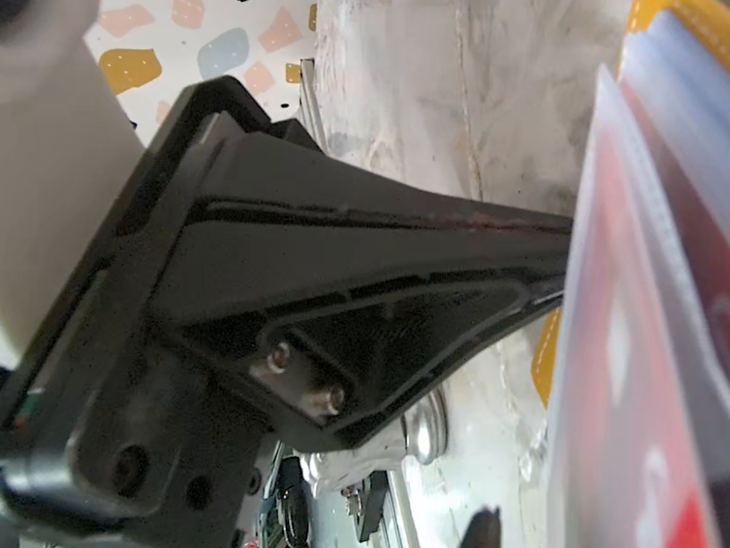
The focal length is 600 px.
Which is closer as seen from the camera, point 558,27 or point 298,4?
point 558,27

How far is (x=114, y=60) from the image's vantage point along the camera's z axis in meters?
0.609

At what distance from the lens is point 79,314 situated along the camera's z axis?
0.442 ft

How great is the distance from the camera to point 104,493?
120 millimetres

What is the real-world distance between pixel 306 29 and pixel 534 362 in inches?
20.26

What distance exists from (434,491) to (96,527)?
16.1cm

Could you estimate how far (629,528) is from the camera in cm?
8.1

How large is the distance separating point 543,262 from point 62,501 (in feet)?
0.295

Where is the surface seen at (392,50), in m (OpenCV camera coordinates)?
(0.014, -0.099, 0.283)

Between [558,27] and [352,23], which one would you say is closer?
[558,27]

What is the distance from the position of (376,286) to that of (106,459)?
0.165 feet

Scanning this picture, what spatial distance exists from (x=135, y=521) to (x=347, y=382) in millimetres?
45

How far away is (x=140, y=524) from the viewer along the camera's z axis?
0.137 metres

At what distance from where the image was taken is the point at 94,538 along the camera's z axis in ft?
0.429

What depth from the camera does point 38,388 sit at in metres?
0.128

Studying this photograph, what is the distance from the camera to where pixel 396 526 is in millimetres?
341

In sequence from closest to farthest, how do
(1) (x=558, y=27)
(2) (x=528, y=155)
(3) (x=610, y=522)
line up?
(3) (x=610, y=522) → (1) (x=558, y=27) → (2) (x=528, y=155)

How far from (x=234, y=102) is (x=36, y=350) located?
0.071m

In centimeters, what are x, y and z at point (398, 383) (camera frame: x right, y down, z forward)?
(0.9, 2.4, 14.8)

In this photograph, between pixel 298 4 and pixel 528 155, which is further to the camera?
pixel 298 4

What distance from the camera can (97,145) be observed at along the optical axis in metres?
0.146

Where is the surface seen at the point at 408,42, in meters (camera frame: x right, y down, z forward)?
(0.019, -0.094, 0.257)

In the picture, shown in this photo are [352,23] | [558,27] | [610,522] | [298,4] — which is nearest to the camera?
[610,522]
